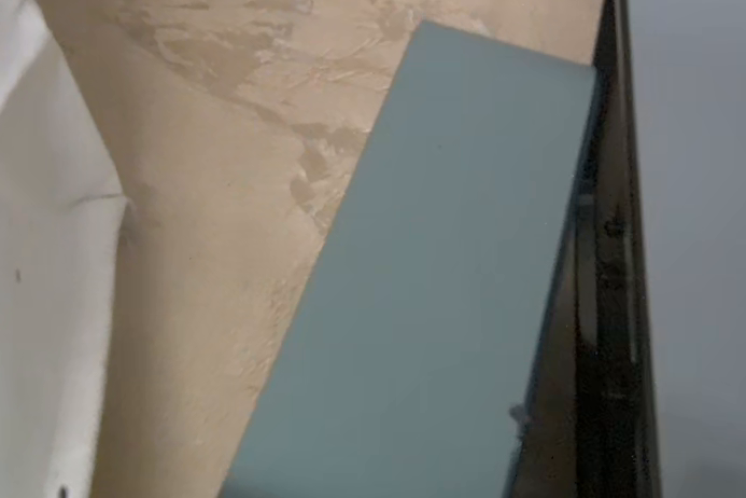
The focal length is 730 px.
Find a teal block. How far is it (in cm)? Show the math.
Pixel: (388, 354)
Endpoints: (257, 403), (517, 468)
Apparent span = √((517 − 257)² + (468 − 403)²) = 268 px
Real span ≈ 4.2 cm
Depth = focal length × real span / apparent span = 730 × 4.2 / 268 = 11.4 cm
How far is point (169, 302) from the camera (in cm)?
24.3
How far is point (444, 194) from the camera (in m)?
0.139
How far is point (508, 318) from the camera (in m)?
0.124
